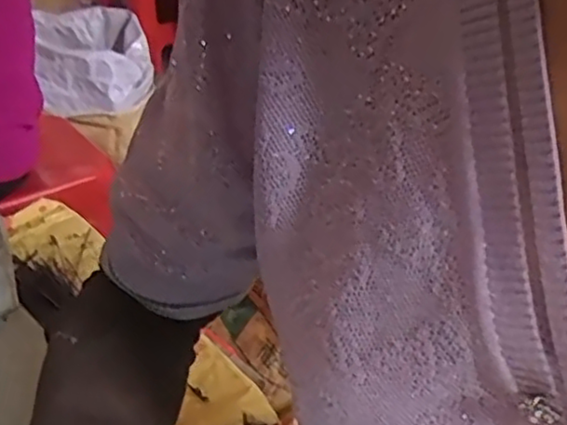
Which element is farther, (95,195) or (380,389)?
(95,195)

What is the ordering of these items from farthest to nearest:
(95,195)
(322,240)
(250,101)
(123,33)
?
(123,33), (95,195), (250,101), (322,240)

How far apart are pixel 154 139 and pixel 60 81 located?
4.100ft

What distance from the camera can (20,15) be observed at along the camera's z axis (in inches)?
40.16

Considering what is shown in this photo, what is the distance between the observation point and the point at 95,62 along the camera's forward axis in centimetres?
150.7

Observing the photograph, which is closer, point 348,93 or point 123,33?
point 348,93

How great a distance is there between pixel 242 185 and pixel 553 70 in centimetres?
12.6

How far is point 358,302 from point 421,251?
27 mm

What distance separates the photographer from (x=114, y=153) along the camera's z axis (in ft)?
5.00

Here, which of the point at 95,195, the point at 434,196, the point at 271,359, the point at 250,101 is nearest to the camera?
the point at 434,196

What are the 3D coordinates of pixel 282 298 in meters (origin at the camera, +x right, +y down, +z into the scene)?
(0.000, 0.031, 0.250)

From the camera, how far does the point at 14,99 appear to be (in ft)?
3.29

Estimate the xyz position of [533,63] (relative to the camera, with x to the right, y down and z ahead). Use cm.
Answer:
(6.1, -3.7, 18.2)

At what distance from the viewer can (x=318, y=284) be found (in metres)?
0.23

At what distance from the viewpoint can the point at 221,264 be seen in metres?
0.31

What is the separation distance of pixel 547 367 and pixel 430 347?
3.2 centimetres

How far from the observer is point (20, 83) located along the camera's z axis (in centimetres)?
103.0

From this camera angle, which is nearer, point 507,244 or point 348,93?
point 507,244

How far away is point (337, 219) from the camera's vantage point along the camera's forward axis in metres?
0.23

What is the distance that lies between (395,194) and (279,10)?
0.07 metres

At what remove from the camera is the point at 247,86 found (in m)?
0.26

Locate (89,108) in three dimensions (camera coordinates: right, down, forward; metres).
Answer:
(-0.430, -0.232, 1.537)

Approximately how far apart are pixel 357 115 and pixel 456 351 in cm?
7.7
